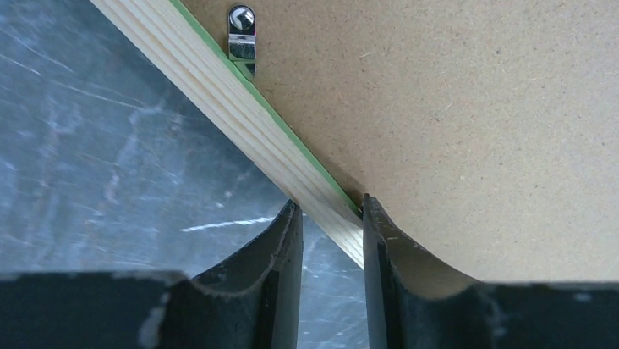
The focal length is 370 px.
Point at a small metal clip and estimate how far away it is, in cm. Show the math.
Location: (241, 16)
Edges: (242, 5), (242, 73)
Apparent span = 73 − 5 = 68 px
Physical span ≈ 2.1 cm
Distance = focal length × physical span ÷ apparent span = 370 × 2.1 ÷ 68 = 11.4 cm
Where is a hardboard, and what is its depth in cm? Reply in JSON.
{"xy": [473, 76], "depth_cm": 13.7}
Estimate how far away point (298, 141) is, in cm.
13.5
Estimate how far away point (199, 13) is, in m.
0.11
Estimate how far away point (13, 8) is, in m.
0.10
